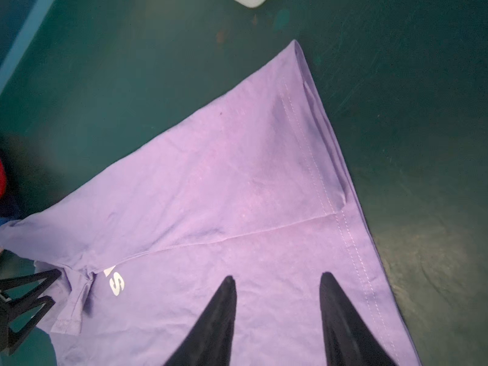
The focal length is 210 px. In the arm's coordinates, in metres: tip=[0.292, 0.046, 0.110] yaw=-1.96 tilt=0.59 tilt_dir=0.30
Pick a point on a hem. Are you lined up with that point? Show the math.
Hem: at (344, 221)
Spot straight below the gripper: (314, 227)
Offset right in the image ≈ 0.025 m
Offset up in the image ≈ 0.007 m
Image right, in the arm's axes = (cos(yaw), sin(yaw)) = (cos(-1.96), sin(-1.96)) = (-0.379, -0.925)
Image up, in the arm's axes = (-sin(yaw), cos(yaw)) = (0.925, -0.379)
Move = offset right × image right + offset up × image up = 0.025 × (-0.379, -0.925) + 0.007 × (0.925, -0.379) = (-0.003, -0.026) m
Target = tip + move = (0.292, 0.046) + (-0.003, -0.026) = (0.289, 0.020) m
Length of the move = √((-0.003)² + (-0.026)²) = 0.026 m
Lined up (within 0.02 m)? 0.026 ≥ 0.02, so no
